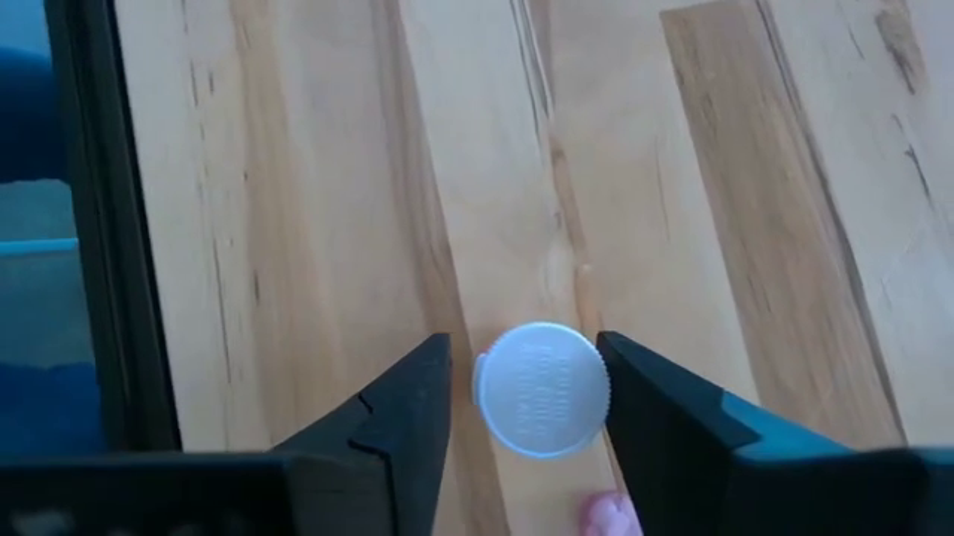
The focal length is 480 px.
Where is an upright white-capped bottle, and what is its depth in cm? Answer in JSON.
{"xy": [541, 386], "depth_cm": 9.2}
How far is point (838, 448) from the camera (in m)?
0.058
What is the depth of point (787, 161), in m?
0.166
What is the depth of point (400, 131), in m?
0.163
